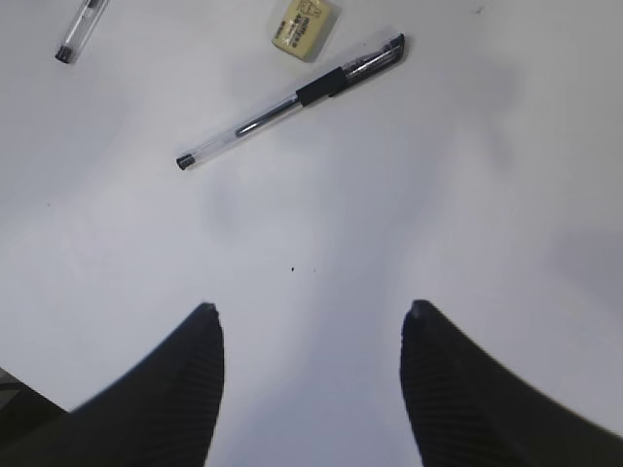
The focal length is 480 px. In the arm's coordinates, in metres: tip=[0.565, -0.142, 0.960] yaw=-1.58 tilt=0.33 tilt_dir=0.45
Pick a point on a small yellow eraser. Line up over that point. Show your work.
Small yellow eraser: pixel (306, 17)
Spot straight below the gripper: (345, 222)
Gap right in the image ~ -0.022 m
Gap up in the image ~ 0.117 m
Image right, in the arm's axes = (cos(yaw), sin(yaw)) = (cos(-1.58), sin(-1.58)) = (-0.009, -1.000)
Image up, in the arm's axes = (-sin(yaw), cos(yaw)) = (1.000, -0.009)
Move = gap right * image right + gap up * image up = -0.022 * (-0.009, -1.000) + 0.117 * (1.000, -0.009) = (0.117, 0.021) m
Target = tip + move = (0.565, -0.142) + (0.117, 0.021) = (0.682, -0.121) m
Length of the move = sqrt(0.117**2 + 0.021**2) = 0.119 m
Lined up before moving (within 0.02 m)? 0.119 >= 0.02, so no
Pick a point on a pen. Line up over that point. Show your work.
Pen: pixel (357, 70)
Spot straight below the gripper: (345, 222)
Gap right in the image ~ 0.006 m
Gap up in the image ~ 0.087 m
Image right, in the arm's axes = (cos(yaw), sin(yaw)) = (cos(-1.58), sin(-1.58)) = (-0.009, -1.000)
Image up, in the arm's axes = (-sin(yaw), cos(yaw)) = (1.000, -0.009)
Move = gap right * image right + gap up * image up = 0.006 * (-0.009, -1.000) + 0.087 * (1.000, -0.009) = (0.087, -0.007) m
Target = tip + move = (0.565, -0.142) + (0.087, -0.007) = (0.652, -0.149) m
Length of the move = sqrt(0.087**2 + (-0.007)**2) = 0.087 m
Lined up before moving (within 0.02 m)? 0.087 >= 0.02, so no
